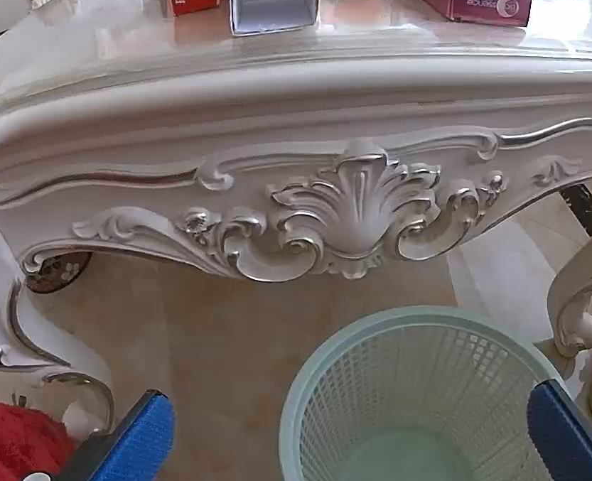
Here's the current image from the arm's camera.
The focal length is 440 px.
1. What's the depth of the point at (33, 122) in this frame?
22.4 cm.
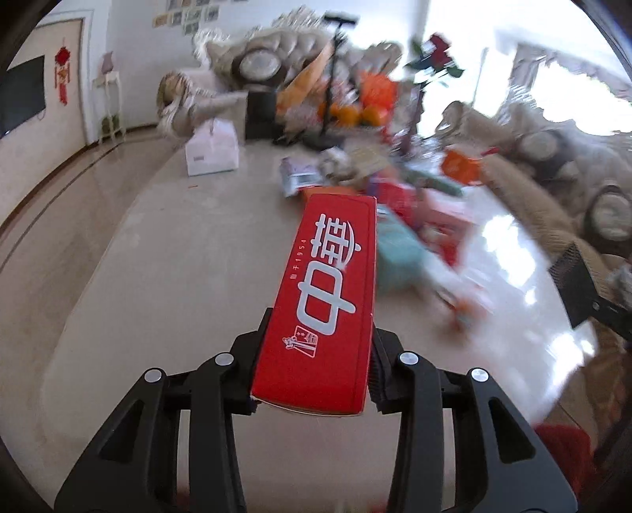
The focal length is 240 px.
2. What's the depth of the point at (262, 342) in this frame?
8.1 cm.
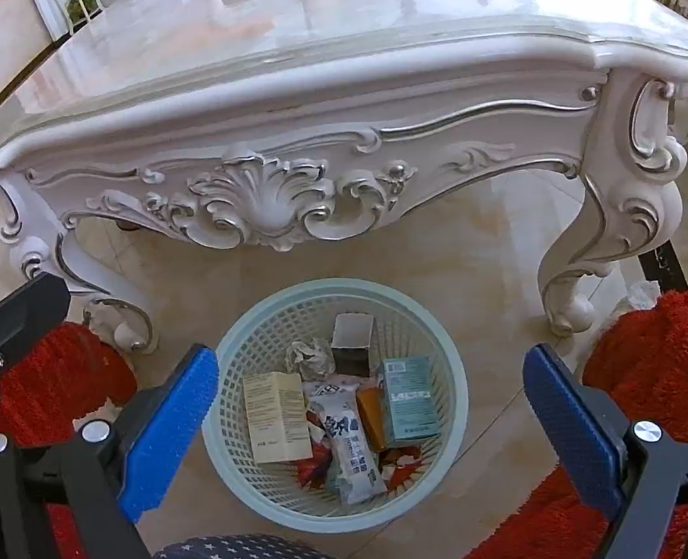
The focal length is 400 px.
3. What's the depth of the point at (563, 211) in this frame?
69.6 cm.
